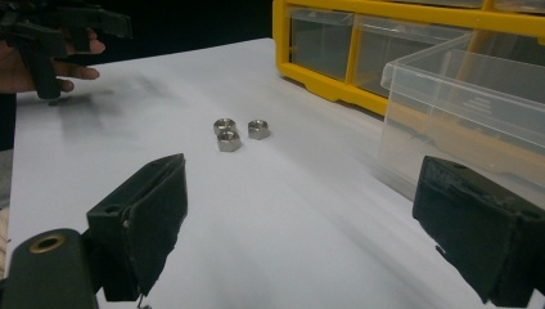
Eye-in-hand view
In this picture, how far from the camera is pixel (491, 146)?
Maybe 0.147m.
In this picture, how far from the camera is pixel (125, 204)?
Maybe 0.064m.
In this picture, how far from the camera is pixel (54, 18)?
Maybe 0.308m.
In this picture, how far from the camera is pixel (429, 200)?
Maybe 0.087m.
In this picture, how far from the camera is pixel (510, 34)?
Maybe 0.210m.
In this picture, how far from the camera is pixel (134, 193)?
Maybe 0.068m.
